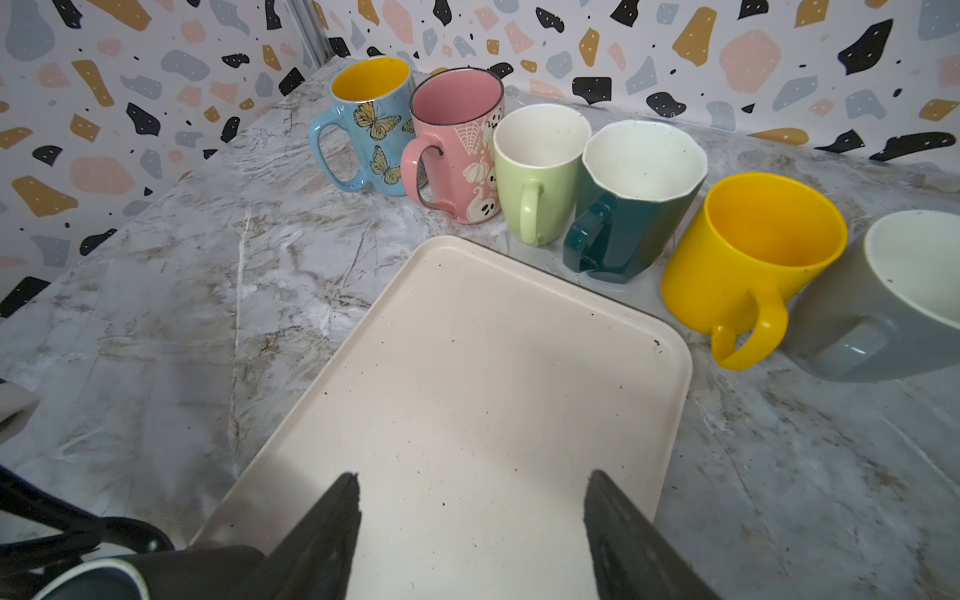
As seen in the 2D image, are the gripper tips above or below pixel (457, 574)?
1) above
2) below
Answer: 1
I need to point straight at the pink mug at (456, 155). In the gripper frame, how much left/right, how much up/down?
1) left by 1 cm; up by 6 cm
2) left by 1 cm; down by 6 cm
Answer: 1
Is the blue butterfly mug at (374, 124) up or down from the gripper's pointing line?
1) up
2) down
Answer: 1
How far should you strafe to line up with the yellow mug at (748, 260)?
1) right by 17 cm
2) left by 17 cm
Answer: 1
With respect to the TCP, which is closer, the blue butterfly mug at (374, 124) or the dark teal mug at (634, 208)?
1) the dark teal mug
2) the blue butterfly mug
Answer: 1
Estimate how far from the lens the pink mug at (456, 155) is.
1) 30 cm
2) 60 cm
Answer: 1
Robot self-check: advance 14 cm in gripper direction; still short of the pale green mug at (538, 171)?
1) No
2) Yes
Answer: 2
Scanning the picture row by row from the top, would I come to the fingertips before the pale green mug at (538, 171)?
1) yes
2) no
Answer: 2
